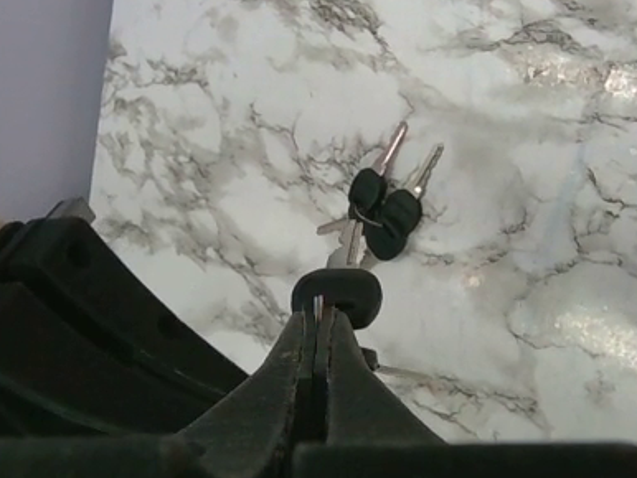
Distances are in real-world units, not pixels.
Prompt: Distance between the spot at x=446, y=257 and the spot at x=274, y=10 please
Response: 234mm.

Prompt: What's the camera's distance to the spot at x=286, y=343?
Response: 120mm.

Prompt: closest to cam between the spot at x=446, y=257 and the spot at x=142, y=274?
Response: The spot at x=446, y=257.

Prompt: Depth order question: does the spot at x=411, y=381 come after the spot at x=494, y=2 going away from the camera? Write 1 for yes and 0 for no.
Response: 1

Prompt: The spot at x=411, y=381 from the spot at x=286, y=343, distance?
Response: 305mm.

Prompt: Checking: how far is the spot at x=560, y=323 from my camera right now?
Response: 336mm.

